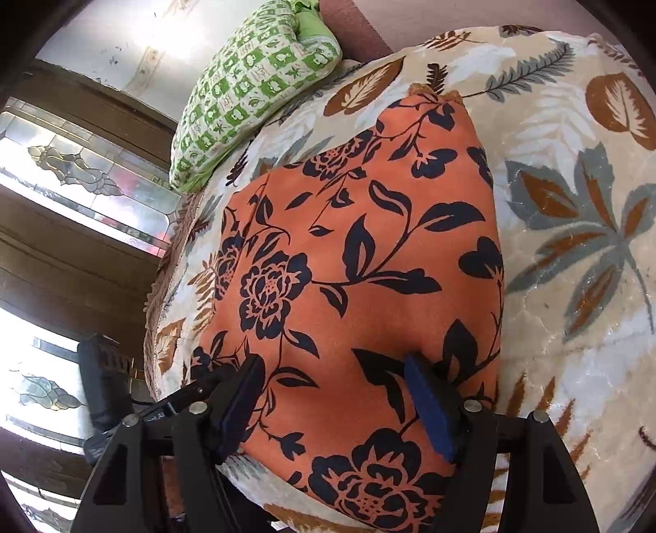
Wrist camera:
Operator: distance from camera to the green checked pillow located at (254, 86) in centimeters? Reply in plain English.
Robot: The depth of the green checked pillow located at (254, 86) is 33.5 cm.
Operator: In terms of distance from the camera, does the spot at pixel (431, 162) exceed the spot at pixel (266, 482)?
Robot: no
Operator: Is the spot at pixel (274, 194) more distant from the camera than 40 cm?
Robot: no
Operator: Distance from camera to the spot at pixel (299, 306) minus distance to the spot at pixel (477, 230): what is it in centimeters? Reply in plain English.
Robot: The depth gap between the spot at pixel (477, 230) and the farther spot at pixel (299, 306) is 5.2 cm.
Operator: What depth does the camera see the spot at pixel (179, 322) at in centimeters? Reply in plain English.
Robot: The camera sees the spot at pixel (179, 322) at a depth of 38.2 cm.
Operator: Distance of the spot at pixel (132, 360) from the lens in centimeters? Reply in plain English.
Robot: From the lens, the spot at pixel (132, 360) is about 75.5 cm away.
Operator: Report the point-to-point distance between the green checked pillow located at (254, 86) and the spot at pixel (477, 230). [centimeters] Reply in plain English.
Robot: The distance separating the green checked pillow located at (254, 86) and the spot at pixel (477, 230) is roughly 46.3 cm.
